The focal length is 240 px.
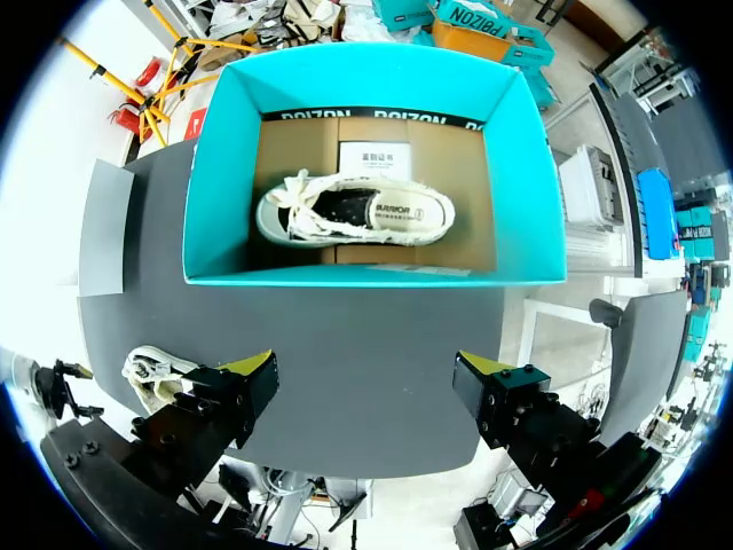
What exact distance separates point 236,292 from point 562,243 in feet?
1.48

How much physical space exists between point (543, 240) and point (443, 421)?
1.096 feet

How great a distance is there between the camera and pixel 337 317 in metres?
0.35

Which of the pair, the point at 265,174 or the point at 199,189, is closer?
the point at 199,189

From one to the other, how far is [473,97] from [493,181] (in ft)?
0.46

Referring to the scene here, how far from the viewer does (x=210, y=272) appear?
9.36 inches

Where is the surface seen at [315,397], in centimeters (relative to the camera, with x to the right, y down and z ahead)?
(-8.5, 20.3, 35.0)

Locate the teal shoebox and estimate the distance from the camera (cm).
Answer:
(520, 185), 26.3 cm

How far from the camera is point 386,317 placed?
1.149 ft

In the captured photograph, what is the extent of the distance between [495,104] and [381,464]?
655 millimetres

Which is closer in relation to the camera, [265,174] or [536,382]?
[536,382]

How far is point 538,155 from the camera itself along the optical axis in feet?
0.70

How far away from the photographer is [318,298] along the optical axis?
34.8cm

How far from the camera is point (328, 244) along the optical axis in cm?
32.2

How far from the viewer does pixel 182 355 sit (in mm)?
346

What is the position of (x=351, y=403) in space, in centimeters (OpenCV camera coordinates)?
(-2.8, 21.4, 35.1)

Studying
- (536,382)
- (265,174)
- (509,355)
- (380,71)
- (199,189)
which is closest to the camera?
(536,382)

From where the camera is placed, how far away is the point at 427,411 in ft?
1.16
